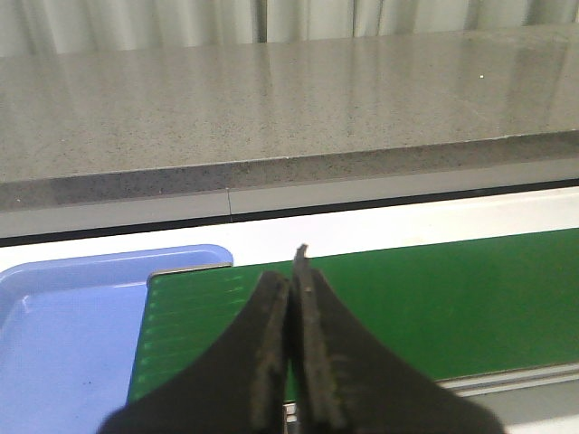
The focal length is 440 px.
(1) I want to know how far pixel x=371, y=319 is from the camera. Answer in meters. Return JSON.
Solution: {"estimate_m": 0.369}
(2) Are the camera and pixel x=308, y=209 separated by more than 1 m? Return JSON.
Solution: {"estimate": false}
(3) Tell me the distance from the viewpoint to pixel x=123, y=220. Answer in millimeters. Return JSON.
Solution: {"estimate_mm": 591}
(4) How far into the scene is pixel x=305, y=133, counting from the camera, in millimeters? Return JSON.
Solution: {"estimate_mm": 624}
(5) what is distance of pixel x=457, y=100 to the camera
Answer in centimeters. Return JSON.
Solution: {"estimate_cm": 70.3}
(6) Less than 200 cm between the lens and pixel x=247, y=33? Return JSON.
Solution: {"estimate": true}
